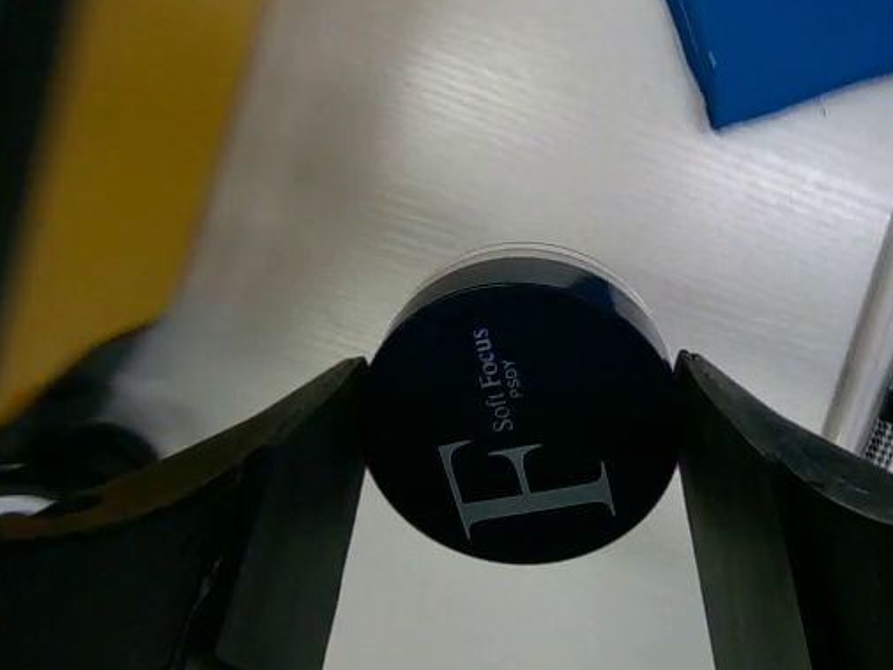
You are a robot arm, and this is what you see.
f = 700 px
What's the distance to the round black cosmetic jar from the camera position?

Somewhere near 13.4cm.

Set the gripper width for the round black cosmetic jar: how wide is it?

About 6.0cm, judging by the image.

